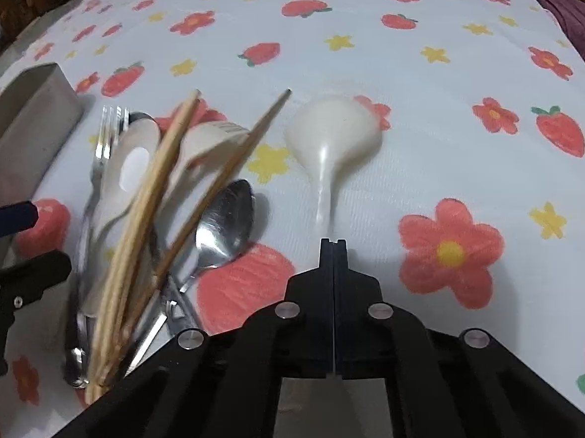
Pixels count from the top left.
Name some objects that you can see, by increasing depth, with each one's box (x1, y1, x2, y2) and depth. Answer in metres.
wooden chopstick: [86, 90, 200, 404], 0.115 m
silver metal spoon: [124, 179, 254, 373], 0.130 m
white plastic spoon: [80, 118, 160, 318], 0.160 m
white plastic spoon: [285, 95, 381, 263], 0.166 m

